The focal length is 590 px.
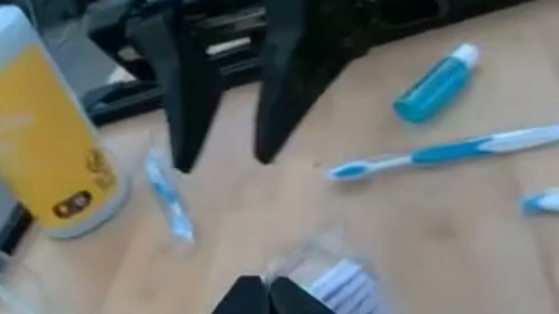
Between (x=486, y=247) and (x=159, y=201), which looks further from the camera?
(x=159, y=201)

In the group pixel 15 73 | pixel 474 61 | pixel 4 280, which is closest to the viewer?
pixel 4 280

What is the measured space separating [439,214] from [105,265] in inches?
11.56

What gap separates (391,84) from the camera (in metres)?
0.59

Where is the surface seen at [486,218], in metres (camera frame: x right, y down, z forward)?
(0.138, 0.042, 0.417)

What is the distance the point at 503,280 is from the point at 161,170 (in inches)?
14.21

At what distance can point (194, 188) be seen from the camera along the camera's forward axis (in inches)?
22.63

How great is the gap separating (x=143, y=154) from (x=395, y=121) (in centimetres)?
28.7

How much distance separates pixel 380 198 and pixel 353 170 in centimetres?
3.5

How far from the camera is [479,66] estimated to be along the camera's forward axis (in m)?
0.57

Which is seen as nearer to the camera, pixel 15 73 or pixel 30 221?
pixel 15 73

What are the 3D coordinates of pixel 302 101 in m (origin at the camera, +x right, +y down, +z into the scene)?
(0.009, -0.024, 0.269)

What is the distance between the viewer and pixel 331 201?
0.49 meters

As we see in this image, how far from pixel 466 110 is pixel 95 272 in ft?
1.16

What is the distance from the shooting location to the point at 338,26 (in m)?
0.27

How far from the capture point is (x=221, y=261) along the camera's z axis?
473 mm

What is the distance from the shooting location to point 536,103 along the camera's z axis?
497 mm

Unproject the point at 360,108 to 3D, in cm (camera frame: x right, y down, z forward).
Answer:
(7.5, -4.5, 58.1)

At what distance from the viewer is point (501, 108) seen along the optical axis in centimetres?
50.7

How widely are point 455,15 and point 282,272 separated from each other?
35.4 centimetres

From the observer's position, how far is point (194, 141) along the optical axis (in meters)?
0.29

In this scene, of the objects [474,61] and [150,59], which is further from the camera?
[474,61]

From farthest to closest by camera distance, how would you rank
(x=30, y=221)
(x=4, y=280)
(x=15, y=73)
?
(x=30, y=221) → (x=15, y=73) → (x=4, y=280)
